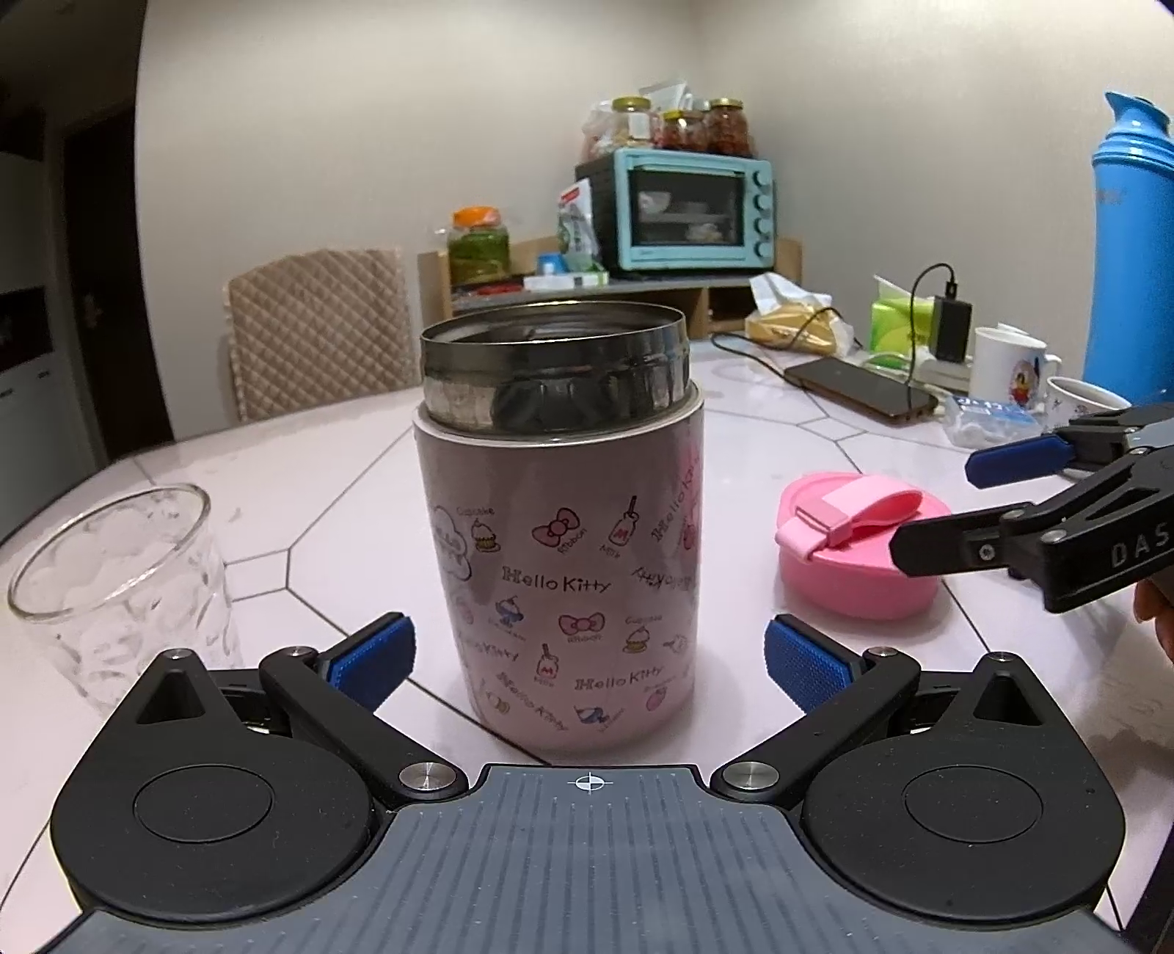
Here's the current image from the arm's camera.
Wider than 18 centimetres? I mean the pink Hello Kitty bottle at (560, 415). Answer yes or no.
no
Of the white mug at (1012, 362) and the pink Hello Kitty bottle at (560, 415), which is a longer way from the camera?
the white mug
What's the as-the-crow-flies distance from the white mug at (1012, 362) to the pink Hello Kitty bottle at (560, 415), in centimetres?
roughly 48.0 centimetres
